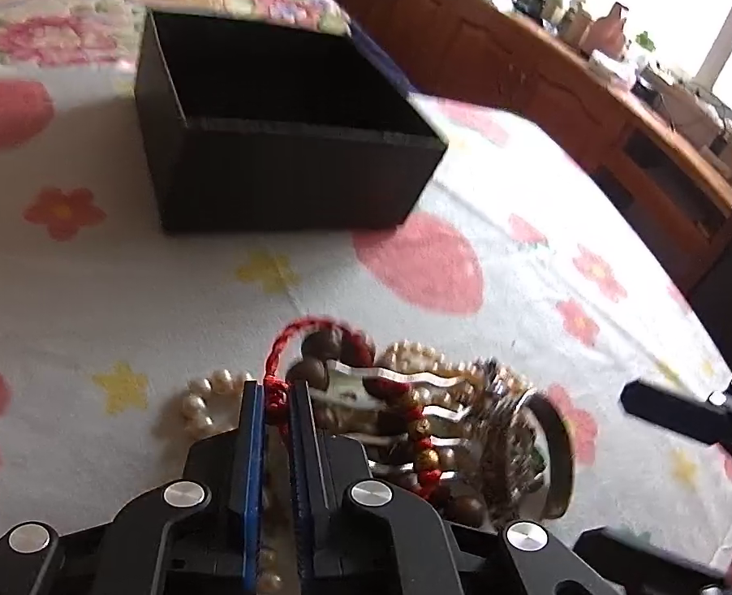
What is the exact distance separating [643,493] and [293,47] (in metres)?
0.32

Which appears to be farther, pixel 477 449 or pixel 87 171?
pixel 87 171

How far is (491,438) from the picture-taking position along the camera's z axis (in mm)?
165

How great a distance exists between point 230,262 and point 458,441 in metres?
0.12

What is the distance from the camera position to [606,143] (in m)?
1.24

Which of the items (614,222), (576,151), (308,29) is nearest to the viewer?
(308,29)

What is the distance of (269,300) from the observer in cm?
19.9

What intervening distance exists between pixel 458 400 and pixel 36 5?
123.9 cm

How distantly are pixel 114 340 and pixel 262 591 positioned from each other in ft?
0.32

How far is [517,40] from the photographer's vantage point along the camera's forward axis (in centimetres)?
139.5

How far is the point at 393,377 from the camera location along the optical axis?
6.20 inches

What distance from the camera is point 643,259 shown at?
395mm

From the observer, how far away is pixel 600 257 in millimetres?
355

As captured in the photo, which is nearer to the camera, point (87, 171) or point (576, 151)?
point (87, 171)

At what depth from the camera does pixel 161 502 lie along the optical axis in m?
0.07

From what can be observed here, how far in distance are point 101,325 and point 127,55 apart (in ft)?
2.88

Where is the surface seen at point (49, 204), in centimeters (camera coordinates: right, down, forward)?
(-13.6, -4.0, 18.2)

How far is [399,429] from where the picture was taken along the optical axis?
14.9 centimetres

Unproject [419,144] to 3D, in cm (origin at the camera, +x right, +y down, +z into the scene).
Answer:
(2.6, -6.9, 22.0)

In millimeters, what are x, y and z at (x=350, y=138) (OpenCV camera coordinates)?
(-5, -65, 198)

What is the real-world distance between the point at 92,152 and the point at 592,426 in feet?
0.94

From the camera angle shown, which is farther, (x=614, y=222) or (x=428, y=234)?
(x=614, y=222)

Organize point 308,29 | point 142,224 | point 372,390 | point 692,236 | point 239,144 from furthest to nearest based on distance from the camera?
point 692,236
point 308,29
point 142,224
point 239,144
point 372,390
